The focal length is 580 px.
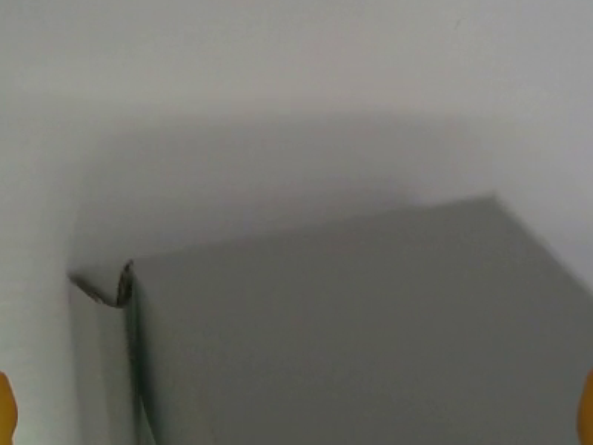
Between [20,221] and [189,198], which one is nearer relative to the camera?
[20,221]

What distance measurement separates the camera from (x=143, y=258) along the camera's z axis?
0.585 feet

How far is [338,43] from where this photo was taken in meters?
0.217

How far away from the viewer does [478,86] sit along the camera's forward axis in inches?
10.62

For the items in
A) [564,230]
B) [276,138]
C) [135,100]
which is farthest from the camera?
[564,230]

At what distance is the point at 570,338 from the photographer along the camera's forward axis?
0.543 ft

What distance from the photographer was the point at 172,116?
18.1 centimetres

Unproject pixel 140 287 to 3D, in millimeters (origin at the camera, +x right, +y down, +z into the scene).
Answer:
(-45, 19, 168)

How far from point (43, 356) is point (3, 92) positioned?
0.076m

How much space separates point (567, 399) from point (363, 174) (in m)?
0.114

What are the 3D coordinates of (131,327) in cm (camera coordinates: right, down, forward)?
(-5.2, 3.2, 18.1)

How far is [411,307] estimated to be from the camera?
0.169 m

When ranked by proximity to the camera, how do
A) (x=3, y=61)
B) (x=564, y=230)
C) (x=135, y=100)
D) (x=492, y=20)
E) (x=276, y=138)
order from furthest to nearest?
(x=564, y=230), (x=492, y=20), (x=276, y=138), (x=135, y=100), (x=3, y=61)

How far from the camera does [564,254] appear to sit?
336 millimetres

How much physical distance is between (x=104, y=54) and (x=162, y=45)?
0.019 metres

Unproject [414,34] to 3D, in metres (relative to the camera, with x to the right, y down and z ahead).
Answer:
(0.049, -0.078, 0.240)

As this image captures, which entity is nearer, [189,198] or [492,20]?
[189,198]

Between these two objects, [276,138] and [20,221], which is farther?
[276,138]

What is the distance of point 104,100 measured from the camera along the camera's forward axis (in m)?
0.167

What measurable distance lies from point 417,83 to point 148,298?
0.485 feet

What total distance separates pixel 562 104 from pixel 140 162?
0.241 metres

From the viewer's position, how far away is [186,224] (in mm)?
190

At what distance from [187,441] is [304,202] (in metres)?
0.099
